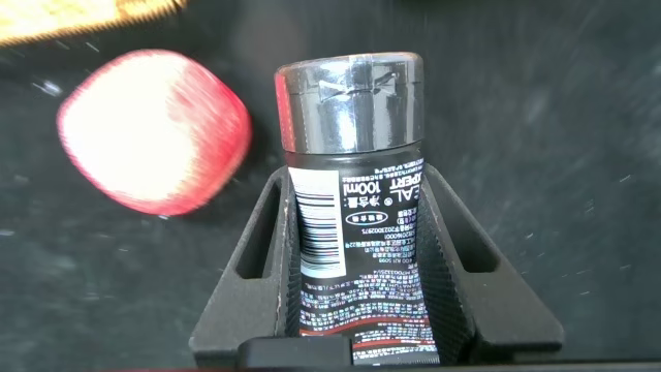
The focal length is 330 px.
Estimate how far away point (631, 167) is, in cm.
21.8
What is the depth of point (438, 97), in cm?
20.7
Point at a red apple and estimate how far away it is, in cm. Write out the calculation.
Pixel: (155, 119)
Endpoints: (99, 187), (212, 75)
Size in pixels = √((212 - 99)² + (187 - 75)²) = 159 px
True size ≈ 6.6 cm
Distance = focal length × true size / size in pixels = 330 × 6.6 / 159 = 13.7 cm
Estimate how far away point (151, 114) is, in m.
0.131
